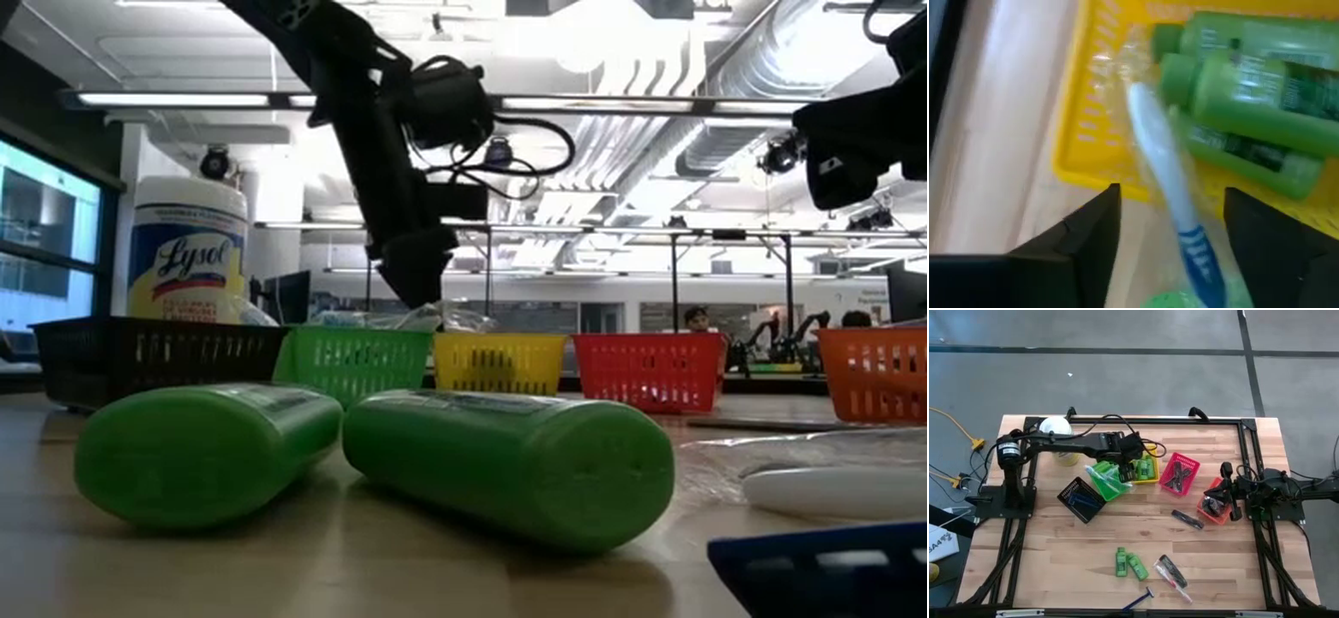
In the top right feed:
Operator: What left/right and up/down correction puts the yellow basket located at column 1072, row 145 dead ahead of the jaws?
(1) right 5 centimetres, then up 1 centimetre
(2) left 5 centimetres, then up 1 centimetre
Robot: (2) left 5 centimetres, then up 1 centimetre
